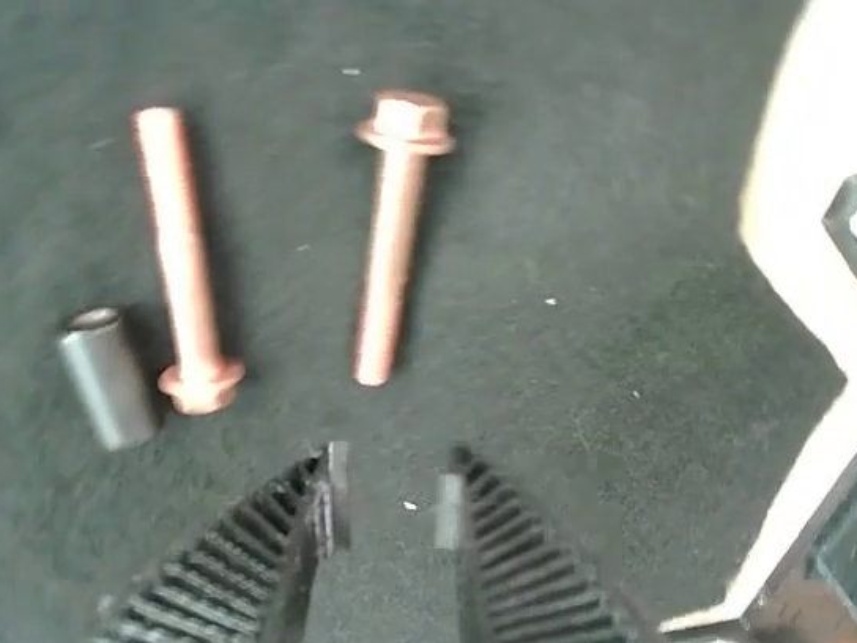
grip width for the loose sleeve at (x=111, y=380) = 0.7 inches
est. length of the loose sleeve at (x=111, y=380) = 1.5 inches
